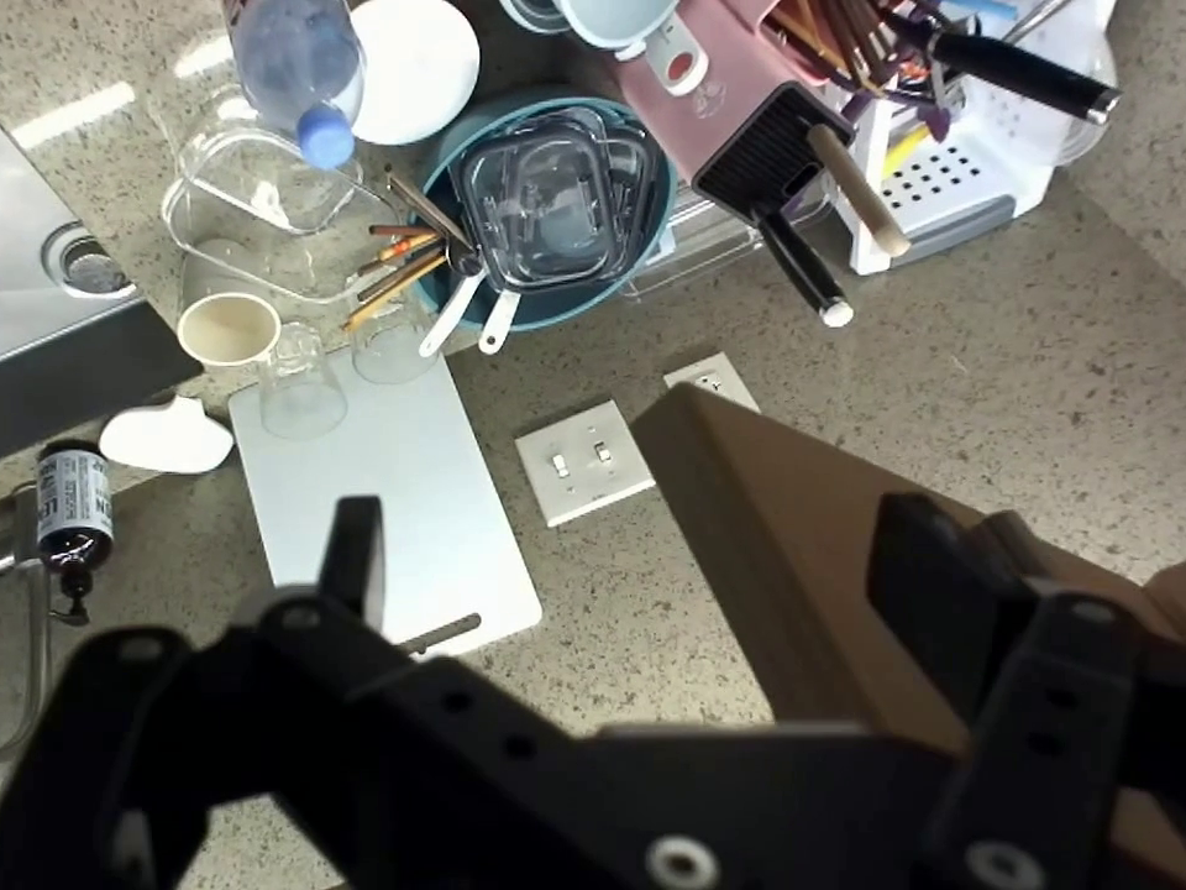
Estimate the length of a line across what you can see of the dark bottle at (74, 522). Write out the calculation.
Real span ≈ 20.1 cm
Opposite edges: (74, 440), (74, 623)
Span in the image = 623 - 440 = 183 px
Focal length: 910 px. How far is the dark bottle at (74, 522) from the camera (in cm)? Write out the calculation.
Depth = focal length * real span / span in the image = 910 * 20.1 / 183 = 100.0 cm
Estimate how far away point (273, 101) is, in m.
0.543
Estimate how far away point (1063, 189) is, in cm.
96.9
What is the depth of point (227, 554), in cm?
100.0
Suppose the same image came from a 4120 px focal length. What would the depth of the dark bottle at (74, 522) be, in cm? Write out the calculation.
Depth = focal length * real span / span in the image = 4120 * 20.1 / 183 = 452.5 cm
